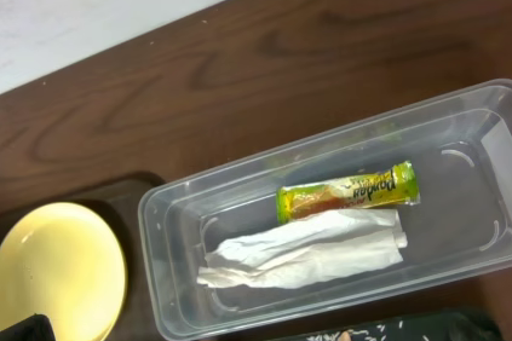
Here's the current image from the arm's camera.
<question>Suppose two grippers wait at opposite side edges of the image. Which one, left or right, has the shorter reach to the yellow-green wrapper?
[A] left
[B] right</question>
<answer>[B]</answer>
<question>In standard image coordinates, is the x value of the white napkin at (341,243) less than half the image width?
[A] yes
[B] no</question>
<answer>[B]</answer>
